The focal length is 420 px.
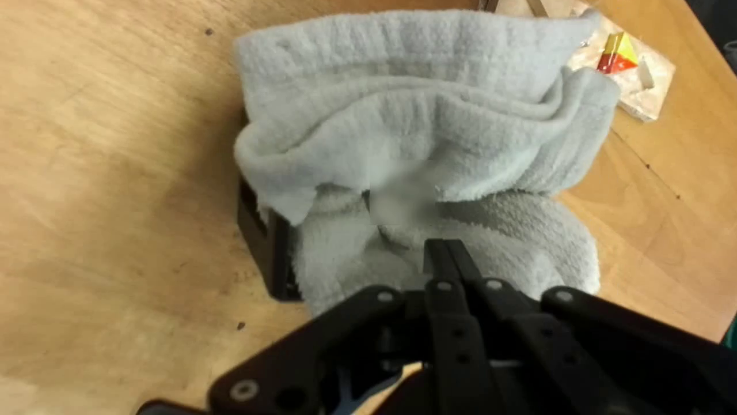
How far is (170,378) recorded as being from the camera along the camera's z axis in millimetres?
294

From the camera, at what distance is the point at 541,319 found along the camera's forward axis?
0.336 feet

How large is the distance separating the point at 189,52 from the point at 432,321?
0.757 feet

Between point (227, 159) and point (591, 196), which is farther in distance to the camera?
point (591, 196)

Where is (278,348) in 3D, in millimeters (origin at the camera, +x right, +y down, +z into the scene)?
(-21, 32, 98)

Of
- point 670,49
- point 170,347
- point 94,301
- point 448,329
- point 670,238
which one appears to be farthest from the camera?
point 670,238

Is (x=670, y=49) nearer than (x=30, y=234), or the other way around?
(x=30, y=234)

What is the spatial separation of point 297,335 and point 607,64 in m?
0.364

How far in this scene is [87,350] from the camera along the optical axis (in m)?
0.270

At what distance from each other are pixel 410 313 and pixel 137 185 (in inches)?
8.30

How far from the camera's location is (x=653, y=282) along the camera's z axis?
48.4cm

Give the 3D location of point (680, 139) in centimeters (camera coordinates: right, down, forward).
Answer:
(32.9, -7.5, 44.8)

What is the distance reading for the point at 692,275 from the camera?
512 mm

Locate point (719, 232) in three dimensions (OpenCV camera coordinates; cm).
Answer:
(42.4, 2.7, 51.3)

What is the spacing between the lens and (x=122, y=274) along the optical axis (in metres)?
0.267

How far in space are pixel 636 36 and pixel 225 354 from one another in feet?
1.474

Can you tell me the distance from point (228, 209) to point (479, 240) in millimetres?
177

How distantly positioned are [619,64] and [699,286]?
33.8 centimetres

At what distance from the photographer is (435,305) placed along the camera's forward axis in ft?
0.378

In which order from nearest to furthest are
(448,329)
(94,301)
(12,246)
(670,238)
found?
(448,329) < (12,246) < (94,301) < (670,238)

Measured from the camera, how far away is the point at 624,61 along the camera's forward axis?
35.6 cm

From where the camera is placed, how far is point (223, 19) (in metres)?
0.257
